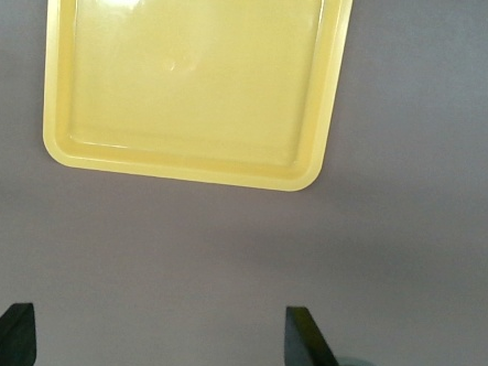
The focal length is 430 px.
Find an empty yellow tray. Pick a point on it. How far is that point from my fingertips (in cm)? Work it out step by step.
Where the fingertips would meet: at (164, 315), depth ~ 16.4 cm
Empty yellow tray: at (195, 60), depth ~ 50.8 cm
Ahead = object depth - fingertip depth = 50.8 - 16.4 = 34.4 cm
Right of the fingertips ~ 1.5 cm
Down from the fingertips ~ -17.9 cm
Distance = sqrt(ahead**2 + right**2 + down**2) = sqrt(34.4**2 + 1.5**2 + (-17.9)**2) = 38.8 cm
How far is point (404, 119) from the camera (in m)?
0.521
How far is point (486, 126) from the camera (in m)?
0.522
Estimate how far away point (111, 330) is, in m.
0.590
